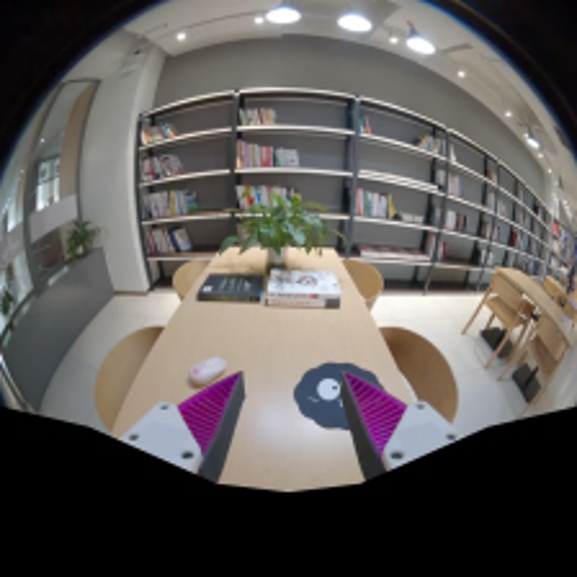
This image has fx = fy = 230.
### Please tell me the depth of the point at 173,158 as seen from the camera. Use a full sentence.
By my estimate, the point at 173,158 is 182 centimetres from the camera.

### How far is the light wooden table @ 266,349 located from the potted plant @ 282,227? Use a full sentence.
The distance separating the light wooden table @ 266,349 and the potted plant @ 282,227 is roughly 47 centimetres.

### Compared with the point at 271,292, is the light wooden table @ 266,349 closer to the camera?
yes

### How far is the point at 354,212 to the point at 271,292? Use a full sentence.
The 3D distance between the point at 354,212 and the point at 271,292 comes to 154 centimetres.

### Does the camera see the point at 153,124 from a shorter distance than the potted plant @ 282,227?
no

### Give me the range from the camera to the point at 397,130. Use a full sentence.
The distance from the camera to the point at 397,130 is 177 centimetres.

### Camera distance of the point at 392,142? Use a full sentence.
The estimated depth of the point at 392,142 from the camera is 163 centimetres.

